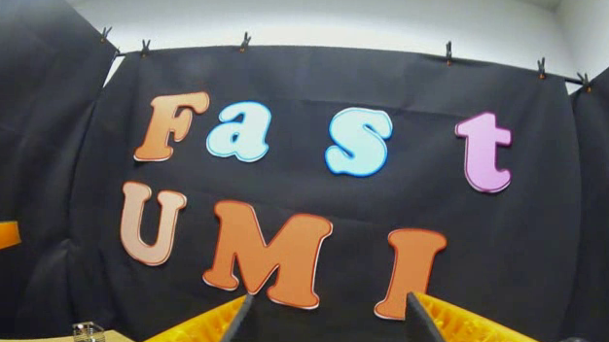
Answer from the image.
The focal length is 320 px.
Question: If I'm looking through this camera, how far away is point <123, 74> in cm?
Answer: 102.1 cm

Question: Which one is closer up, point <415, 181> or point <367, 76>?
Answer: point <415, 181>

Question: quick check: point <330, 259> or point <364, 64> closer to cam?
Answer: point <330, 259>

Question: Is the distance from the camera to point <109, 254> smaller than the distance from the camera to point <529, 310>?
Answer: nope

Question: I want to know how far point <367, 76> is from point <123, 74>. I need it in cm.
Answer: 88.3 cm

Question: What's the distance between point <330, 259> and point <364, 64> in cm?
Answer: 67.5 cm

